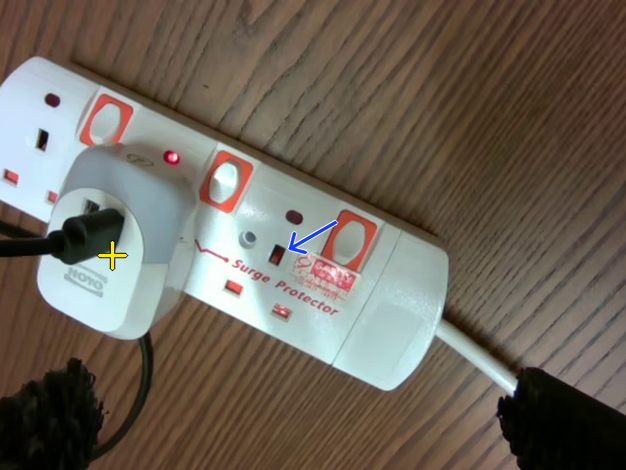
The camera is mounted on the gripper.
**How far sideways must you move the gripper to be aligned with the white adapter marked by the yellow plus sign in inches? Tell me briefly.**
From here, 3 inches left.

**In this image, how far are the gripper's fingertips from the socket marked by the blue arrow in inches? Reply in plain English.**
Around 3 inches to the socket marked by the blue arrow.

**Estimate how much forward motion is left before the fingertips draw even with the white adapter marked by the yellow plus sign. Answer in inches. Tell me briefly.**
Close to 2 inches.

